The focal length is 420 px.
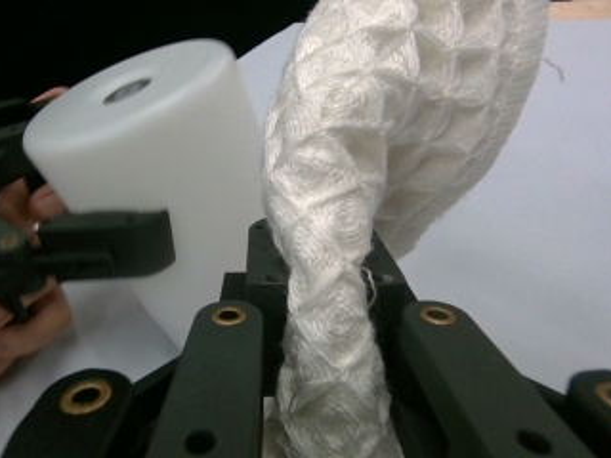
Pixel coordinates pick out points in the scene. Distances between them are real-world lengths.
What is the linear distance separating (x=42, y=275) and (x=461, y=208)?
199mm

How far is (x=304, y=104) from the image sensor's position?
78 mm

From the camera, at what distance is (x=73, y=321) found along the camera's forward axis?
0.253m

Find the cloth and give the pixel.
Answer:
(403, 115)

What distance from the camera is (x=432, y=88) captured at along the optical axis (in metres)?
0.084

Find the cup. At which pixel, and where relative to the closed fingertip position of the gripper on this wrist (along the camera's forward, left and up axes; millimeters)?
[165,163], offset (22, 47, 28)

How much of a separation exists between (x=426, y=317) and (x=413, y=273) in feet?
0.454

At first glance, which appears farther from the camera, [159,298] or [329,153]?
[159,298]

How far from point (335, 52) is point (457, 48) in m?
0.024

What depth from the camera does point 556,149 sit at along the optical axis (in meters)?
0.242

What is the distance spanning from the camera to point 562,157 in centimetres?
23.7

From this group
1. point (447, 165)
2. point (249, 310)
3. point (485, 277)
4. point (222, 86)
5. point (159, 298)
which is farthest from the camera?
point (485, 277)

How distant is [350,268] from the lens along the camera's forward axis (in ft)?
0.246

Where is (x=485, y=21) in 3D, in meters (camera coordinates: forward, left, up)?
(0.085, -0.035, 0.041)

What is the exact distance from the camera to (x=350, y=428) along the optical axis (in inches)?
2.85

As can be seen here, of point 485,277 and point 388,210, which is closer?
point 388,210

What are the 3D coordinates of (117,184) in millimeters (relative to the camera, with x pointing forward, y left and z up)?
(134, 63, 15)

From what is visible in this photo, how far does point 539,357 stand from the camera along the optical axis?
16.4cm

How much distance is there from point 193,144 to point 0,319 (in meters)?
0.128
